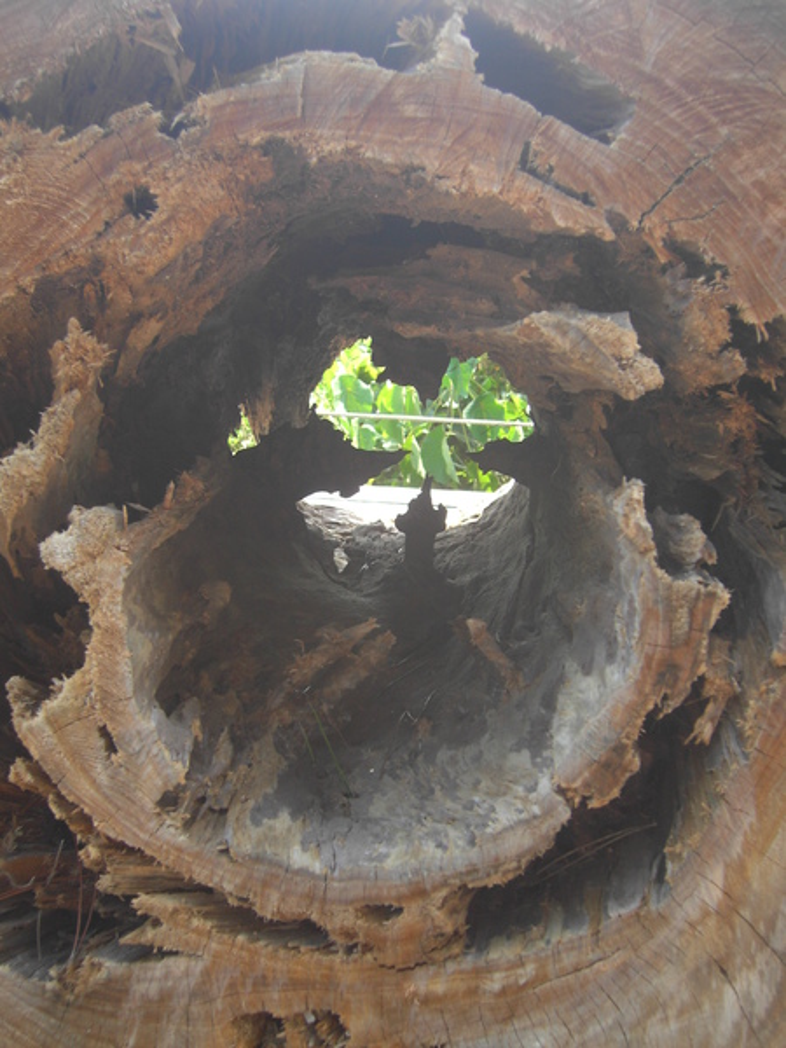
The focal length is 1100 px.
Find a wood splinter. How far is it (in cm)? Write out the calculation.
Pixel: (421, 530)
Endpoints: (416, 570), (427, 477)
Apparent size = √((427 − 416)² + (570 − 477)²) = 94 px
True size ≈ 12.0 cm
Depth = focal length × true size / apparent size = 1100 × 12.0 / 94 = 140.4 cm
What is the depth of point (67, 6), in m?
0.995
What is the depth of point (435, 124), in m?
0.997
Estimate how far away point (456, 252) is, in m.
1.136
